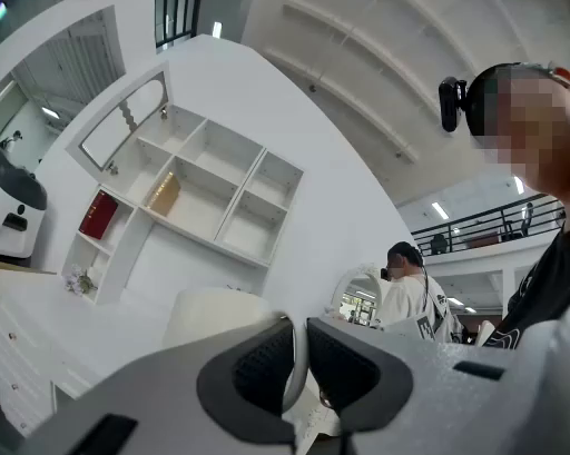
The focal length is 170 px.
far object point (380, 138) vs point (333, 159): point (380, 138)
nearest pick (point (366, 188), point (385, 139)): point (366, 188)
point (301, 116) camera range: 4.9 feet
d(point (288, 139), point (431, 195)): 15.7 feet
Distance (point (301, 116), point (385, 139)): 12.4 feet
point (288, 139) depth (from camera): 4.4 feet
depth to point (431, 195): 12.4 feet
